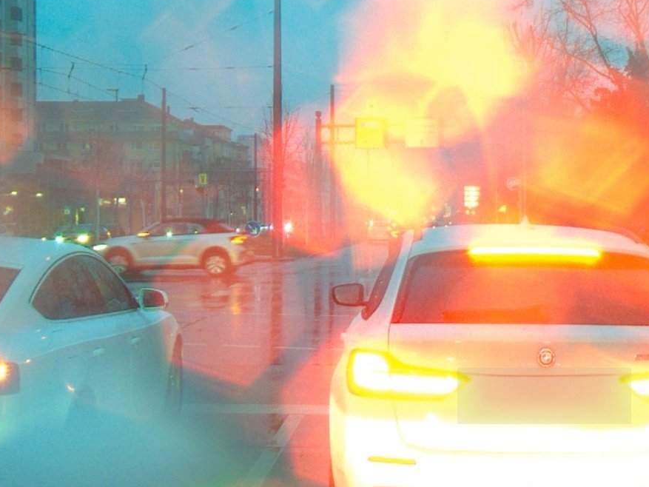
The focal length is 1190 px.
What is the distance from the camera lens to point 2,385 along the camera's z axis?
5321 mm

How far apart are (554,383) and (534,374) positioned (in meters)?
0.09

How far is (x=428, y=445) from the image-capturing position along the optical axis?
482 centimetres

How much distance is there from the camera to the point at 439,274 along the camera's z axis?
4908 millimetres

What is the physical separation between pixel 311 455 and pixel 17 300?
1.82 m

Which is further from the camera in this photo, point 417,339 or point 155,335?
point 155,335

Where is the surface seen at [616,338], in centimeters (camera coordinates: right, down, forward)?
(119, 37, 479)

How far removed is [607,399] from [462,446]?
2.04 feet

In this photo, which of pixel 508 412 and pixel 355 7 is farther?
pixel 355 7

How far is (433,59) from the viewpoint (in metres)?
68.5

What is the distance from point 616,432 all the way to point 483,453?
547mm

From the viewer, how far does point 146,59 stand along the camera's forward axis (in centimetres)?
4859

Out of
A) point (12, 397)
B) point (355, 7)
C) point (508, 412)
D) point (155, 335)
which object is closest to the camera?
point (508, 412)

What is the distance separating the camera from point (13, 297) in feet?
19.0

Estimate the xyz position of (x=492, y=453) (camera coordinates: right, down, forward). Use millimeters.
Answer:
(676, 804, 4776)

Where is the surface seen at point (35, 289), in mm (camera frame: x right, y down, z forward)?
(-1403, 212, 6049)

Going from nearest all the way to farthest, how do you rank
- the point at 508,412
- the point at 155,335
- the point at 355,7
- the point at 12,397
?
the point at 508,412, the point at 12,397, the point at 155,335, the point at 355,7

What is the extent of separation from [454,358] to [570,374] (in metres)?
0.48

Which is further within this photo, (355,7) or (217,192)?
(355,7)

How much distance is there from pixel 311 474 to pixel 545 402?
3.29ft

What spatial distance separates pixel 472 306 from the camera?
15.9 ft

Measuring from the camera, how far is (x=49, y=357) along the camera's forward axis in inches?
224

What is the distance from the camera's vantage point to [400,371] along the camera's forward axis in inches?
194
